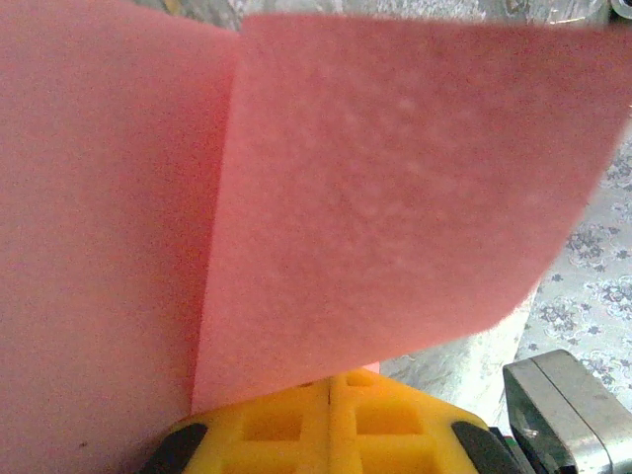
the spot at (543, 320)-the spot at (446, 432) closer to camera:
the spot at (446, 432)
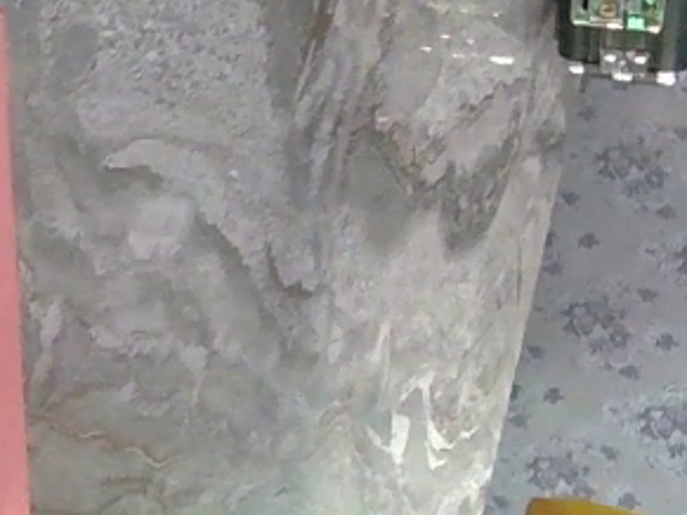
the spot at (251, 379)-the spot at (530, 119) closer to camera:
the spot at (251, 379)
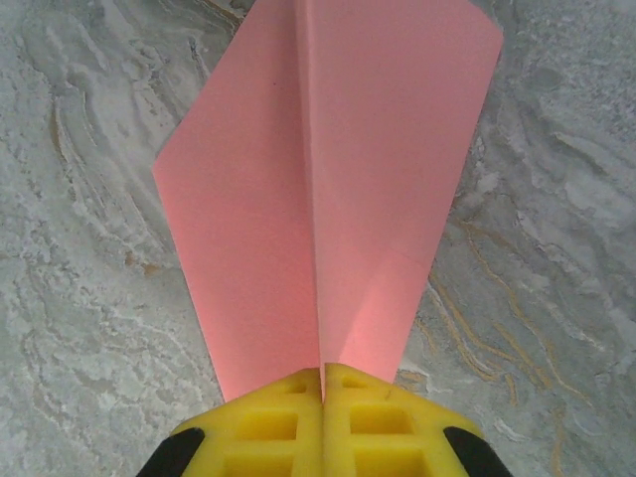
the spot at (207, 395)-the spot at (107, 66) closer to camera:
the spot at (207, 395)
